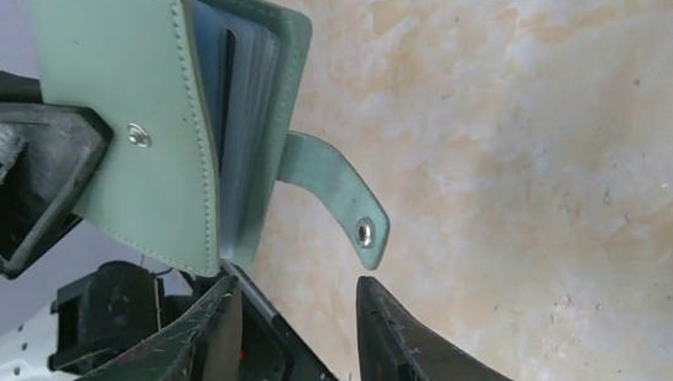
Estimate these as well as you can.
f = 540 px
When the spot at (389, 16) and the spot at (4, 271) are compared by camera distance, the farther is the spot at (389, 16).
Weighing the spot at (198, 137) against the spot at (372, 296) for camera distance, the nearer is the spot at (372, 296).
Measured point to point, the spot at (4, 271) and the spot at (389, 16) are 27.8 centimeters apart.
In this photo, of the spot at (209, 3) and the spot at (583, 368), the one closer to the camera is the spot at (209, 3).
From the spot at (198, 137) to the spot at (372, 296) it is 6.8 centimeters.
